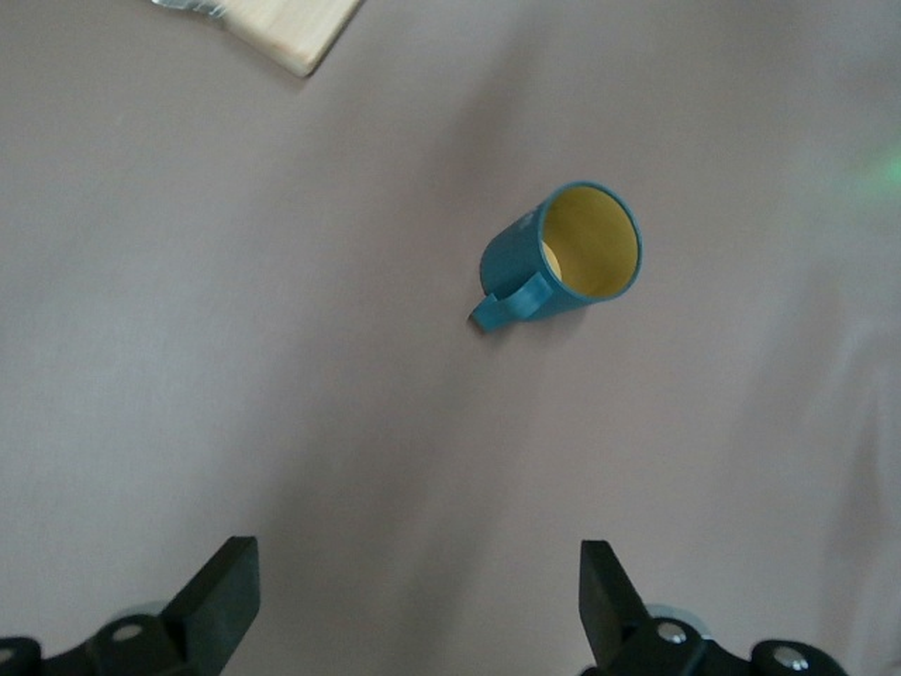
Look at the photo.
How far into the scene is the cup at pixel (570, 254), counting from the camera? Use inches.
~16.4 inches
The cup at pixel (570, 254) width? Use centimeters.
~7.0 centimeters
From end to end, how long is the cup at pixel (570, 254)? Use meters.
~0.114 meters
